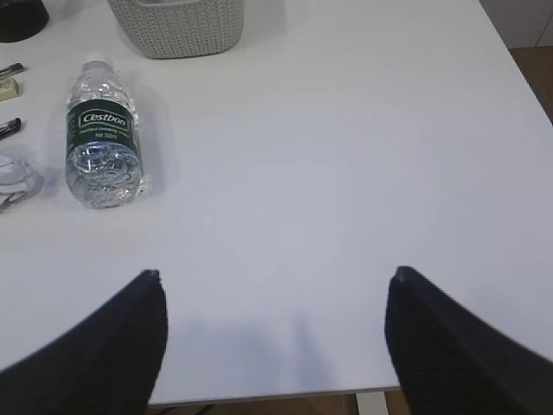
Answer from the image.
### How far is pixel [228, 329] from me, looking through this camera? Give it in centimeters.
32.3 cm

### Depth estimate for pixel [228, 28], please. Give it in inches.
19.0 in

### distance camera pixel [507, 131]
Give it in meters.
0.418 m

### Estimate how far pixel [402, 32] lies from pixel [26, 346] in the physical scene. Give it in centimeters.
49.6 cm

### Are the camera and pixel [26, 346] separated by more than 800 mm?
no

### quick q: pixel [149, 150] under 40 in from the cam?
yes

